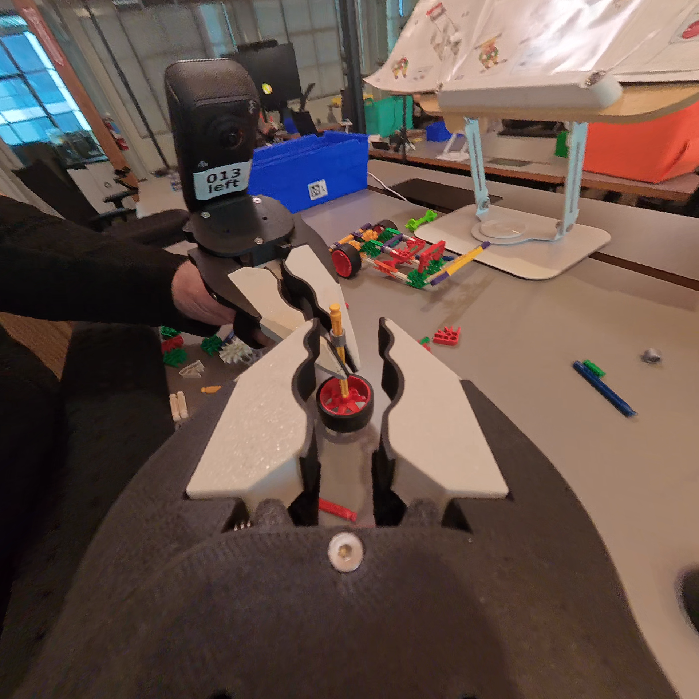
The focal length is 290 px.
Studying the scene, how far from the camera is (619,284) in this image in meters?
0.320

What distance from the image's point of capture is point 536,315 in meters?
0.304

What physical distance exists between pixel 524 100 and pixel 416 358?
347 millimetres

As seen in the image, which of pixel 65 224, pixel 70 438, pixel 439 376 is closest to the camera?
pixel 439 376

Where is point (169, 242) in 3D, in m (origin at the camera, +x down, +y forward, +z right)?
(-0.224, 0.613, -0.376)

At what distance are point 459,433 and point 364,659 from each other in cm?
5.0

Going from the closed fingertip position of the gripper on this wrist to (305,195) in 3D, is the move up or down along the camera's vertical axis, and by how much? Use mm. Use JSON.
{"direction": "up", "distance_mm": 320}

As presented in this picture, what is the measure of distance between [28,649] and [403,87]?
2.197 ft

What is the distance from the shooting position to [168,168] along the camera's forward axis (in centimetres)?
460.2

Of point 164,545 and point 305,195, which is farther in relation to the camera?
point 305,195

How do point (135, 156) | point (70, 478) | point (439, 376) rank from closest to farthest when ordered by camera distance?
1. point (439, 376)
2. point (70, 478)
3. point (135, 156)

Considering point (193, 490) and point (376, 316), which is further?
point (376, 316)

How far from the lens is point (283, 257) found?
0.221m

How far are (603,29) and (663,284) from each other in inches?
9.58

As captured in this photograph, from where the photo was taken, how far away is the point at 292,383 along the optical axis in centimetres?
9.1

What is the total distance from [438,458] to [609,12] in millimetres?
421

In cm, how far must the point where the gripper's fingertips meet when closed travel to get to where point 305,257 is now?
8.6

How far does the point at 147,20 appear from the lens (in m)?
4.676

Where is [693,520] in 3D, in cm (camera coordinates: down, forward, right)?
(9.7, 16.6, 19.5)

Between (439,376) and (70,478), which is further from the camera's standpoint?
(70,478)

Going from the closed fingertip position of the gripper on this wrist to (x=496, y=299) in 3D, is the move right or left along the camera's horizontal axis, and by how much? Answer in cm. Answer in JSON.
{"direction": "right", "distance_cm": 16.6}

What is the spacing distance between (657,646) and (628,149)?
1.793 meters

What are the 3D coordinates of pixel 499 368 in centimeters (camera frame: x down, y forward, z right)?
(1.7, 26.3, 13.4)

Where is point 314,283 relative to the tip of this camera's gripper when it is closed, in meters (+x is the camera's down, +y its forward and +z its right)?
(-0.031, 0.052, -0.025)

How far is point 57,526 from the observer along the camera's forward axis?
0.196 meters

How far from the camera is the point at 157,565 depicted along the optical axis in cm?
5.1

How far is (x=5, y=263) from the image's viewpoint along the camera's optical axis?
0.265 metres
